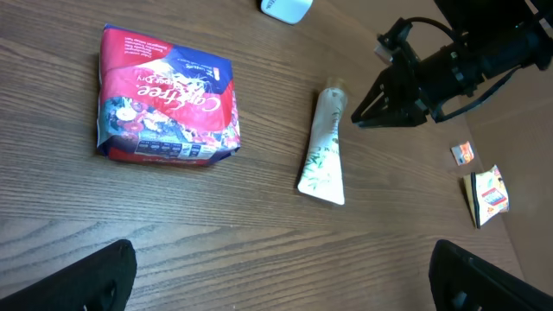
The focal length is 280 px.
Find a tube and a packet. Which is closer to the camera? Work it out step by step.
Tube: pixel (321, 185), depth ≈ 40.0 cm
Packet: pixel (168, 111), depth ≈ 25.8 cm
Compare the depths: 25.8 < 40.0
Answer: packet
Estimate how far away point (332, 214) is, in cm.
41.7
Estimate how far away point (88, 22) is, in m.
0.30
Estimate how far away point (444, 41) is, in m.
0.80
